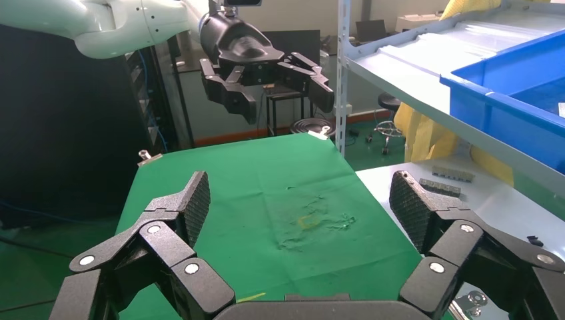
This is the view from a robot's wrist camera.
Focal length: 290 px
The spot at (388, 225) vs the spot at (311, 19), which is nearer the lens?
spot at (388, 225)
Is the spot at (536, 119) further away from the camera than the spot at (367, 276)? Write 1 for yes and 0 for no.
0
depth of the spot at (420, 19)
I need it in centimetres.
234
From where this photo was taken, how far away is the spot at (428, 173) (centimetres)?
92
